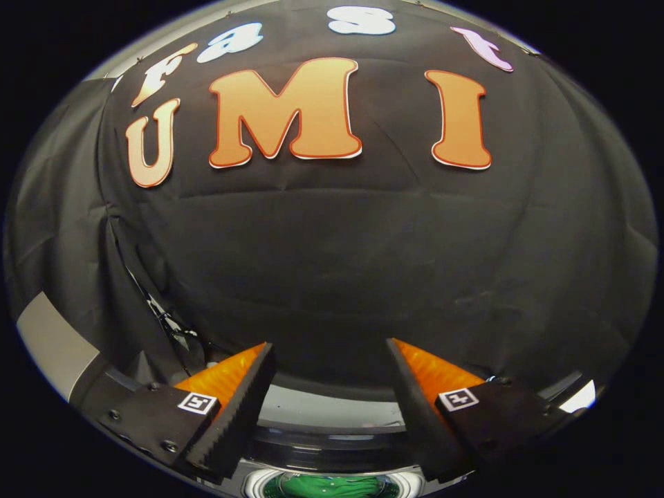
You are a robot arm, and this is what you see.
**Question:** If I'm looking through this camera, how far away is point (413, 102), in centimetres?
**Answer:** 37.4 centimetres

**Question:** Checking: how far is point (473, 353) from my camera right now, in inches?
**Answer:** 26.5 inches

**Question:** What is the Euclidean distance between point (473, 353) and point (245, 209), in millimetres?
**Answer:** 986 millimetres

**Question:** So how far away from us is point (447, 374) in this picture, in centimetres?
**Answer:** 9.0 centimetres

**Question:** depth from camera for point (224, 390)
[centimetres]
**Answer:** 7.8 centimetres

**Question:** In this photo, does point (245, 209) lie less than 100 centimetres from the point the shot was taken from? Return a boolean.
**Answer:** true

